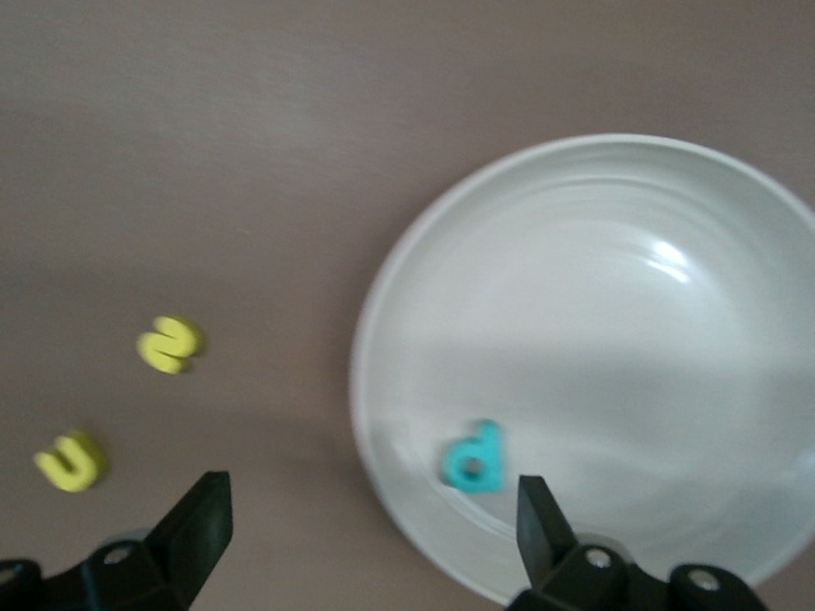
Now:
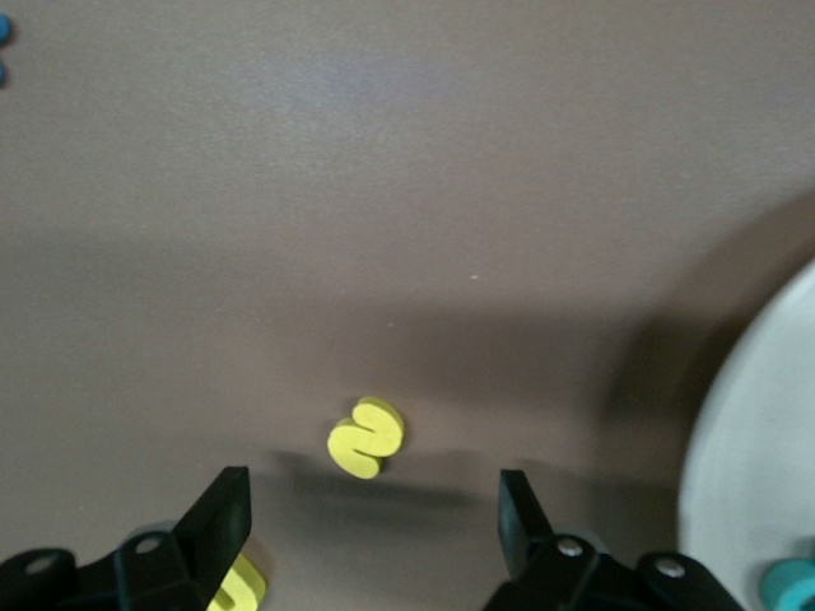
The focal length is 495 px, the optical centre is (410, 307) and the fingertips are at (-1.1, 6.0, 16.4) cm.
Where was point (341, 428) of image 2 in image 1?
[146, 334]
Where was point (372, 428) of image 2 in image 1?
[171, 335]
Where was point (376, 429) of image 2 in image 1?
[175, 336]
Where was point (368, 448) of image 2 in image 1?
[168, 349]
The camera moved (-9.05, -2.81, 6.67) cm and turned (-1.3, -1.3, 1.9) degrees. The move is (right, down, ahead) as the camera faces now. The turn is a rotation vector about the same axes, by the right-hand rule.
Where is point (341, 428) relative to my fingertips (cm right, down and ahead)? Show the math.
In image 1: (146, 334)
Lens distortion: small
With the camera's turn undone = (146, 334) rotated by (1.3, 1.3, -1.9) degrees = (161, 331)
Disparity in x = 161 − 341 = -180 px
Pixels from centre = 161 − 410 = -249 px
Depth = (focal length × move right − pixels from centre × move ahead) / disparity = (495 × (-9.05) − (-249) × 6.67) / (-180) = (-4479.75 − (-1660.83)) / (-180) = -2818.92 / (-180) = 15.7 cm
Right of the camera = (x − centre x) × depth / focal length = (341 − 410) × 15.7 / 495 = -2.2 cm
Down from the camera = (y − centre y) × depth / focal length = (428 − 307) × 15.7 / 495 = 3.8 cm
From the fingertips = (right, down, depth) − fingertips = (-2.2, 3.8, 15.7) − (-1.1, 6.0, 16.4) = (-1.1, -2.2, -0.7) cm
If I closed now, would that point be between the fingertips? no
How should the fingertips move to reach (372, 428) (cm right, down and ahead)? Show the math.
In image 1: (171, 335)
Lens distortion: small
With the camera's turn undone = (171, 335) rotated by (1.3, 1.3, -1.9) degrees = (186, 331)
Disparity in x = 186 − 372 = -186 px
Pixels from centre = 186 − 410 = -224 px
Depth = (focal length × move right − pixels from centre × move ahead) / disparity = (495 × (-9.05) − (-224) × 6.67) / (-186) = (-4479.75 − (-1494.08)) / (-186) = -2985.67 / (-186) = 16.1 cm
Right of the camera = (x − centre x) × depth / focal length = (372 − 410) × 16.1 / 495 = -1.2 cm
Down from the camera = (y − centre y) × depth / focal length = (428 − 307) × 16.1 / 495 = 3.9 cm
From the fingertips = (right, down, depth) − fingertips = (-1.2, 3.9, 16.1) − (-1.1, 6.0, 16.4) = (-0.1, -2.1, -0.3) cm
If I closed now, would that point be between the fingertips? no
